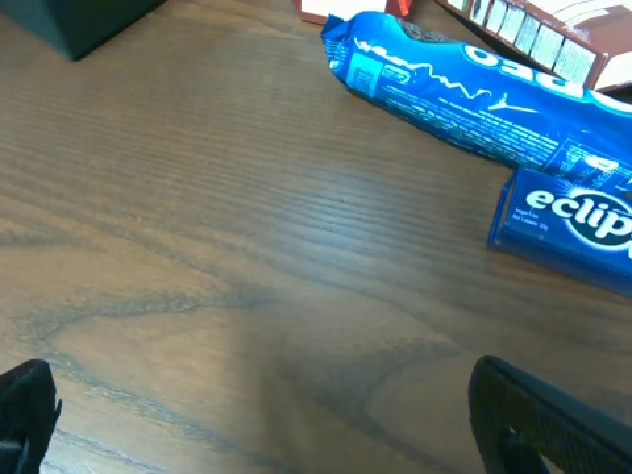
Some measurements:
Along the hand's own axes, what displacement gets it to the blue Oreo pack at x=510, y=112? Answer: You'd move 4.7 inches to the right, 1.6 inches up and 5.2 inches forward.
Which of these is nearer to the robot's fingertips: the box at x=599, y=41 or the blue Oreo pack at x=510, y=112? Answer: Should be the blue Oreo pack.
